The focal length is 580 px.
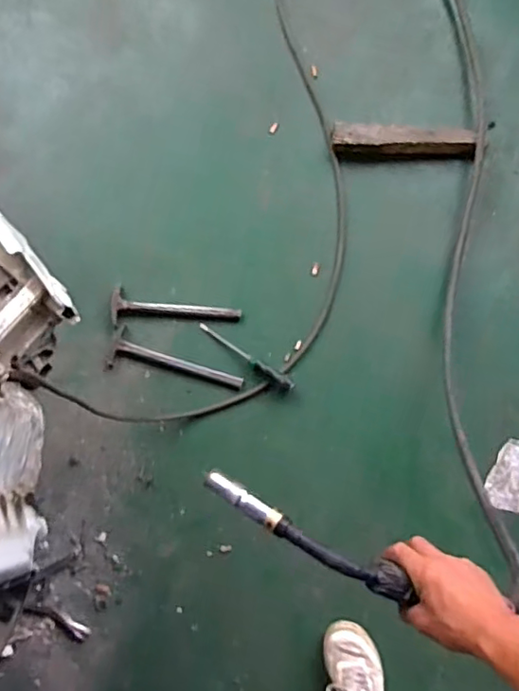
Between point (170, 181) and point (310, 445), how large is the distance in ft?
2.40

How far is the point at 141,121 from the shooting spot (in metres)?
1.56

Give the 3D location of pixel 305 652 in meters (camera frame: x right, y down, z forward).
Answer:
(0.096, 0.646, 1.208)

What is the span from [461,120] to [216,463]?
1.08 metres

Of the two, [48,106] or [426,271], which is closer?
[426,271]

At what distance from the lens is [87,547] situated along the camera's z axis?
1.27 metres

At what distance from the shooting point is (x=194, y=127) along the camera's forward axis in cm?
153.9

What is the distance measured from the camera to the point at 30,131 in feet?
5.07

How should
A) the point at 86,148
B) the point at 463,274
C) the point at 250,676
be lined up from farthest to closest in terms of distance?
the point at 86,148 > the point at 463,274 > the point at 250,676

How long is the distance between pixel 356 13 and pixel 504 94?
46.2cm

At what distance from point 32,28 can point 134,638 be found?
5.290 ft

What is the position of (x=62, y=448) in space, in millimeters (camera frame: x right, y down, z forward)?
(-455, 239, 1332)

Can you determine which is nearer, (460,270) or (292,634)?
(292,634)

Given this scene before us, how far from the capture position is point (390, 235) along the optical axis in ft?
4.63

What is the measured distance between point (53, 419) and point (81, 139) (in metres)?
0.74

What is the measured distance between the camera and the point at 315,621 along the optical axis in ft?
4.00

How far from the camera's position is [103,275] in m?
1.39

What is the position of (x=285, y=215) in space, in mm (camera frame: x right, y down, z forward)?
(63, -317, 1426)

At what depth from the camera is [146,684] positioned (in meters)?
1.21

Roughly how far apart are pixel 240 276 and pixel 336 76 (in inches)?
24.61

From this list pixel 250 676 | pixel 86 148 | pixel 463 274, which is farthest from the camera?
pixel 86 148

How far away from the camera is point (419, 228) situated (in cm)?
143.2
